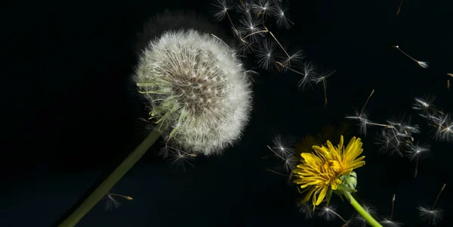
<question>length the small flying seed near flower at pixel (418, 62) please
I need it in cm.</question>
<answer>I'd guess 1.5 cm.</answer>
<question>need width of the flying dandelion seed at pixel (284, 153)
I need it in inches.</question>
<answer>Roughly 0.3 in.</answer>
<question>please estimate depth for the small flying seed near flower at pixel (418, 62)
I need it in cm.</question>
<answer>Depth: 21.6 cm.</answer>
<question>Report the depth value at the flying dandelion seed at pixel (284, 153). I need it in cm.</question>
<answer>Around 22.1 cm.</answer>
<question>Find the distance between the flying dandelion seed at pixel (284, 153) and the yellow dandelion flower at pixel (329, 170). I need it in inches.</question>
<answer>roughly 0.9 in</answer>
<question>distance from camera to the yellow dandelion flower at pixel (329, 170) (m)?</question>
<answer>It's about 0.203 m away.</answer>
